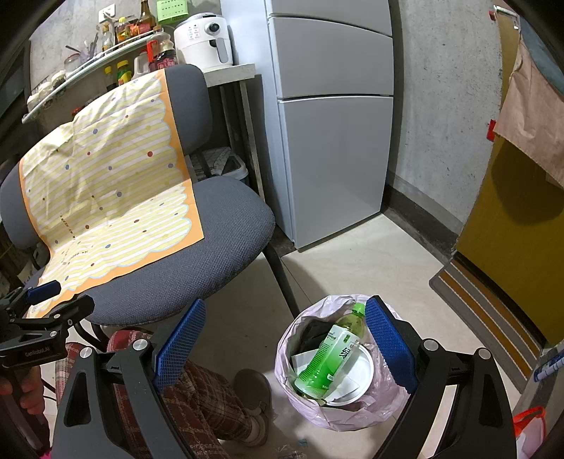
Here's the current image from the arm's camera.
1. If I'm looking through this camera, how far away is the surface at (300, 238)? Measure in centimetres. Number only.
89.0
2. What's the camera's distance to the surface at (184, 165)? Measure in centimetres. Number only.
53.7
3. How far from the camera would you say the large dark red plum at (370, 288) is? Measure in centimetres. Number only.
not found
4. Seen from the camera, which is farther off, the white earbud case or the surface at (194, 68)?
not in view
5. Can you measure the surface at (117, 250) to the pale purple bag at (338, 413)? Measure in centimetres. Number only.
51.9
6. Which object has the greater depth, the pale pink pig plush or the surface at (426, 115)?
no pale pink pig plush in view
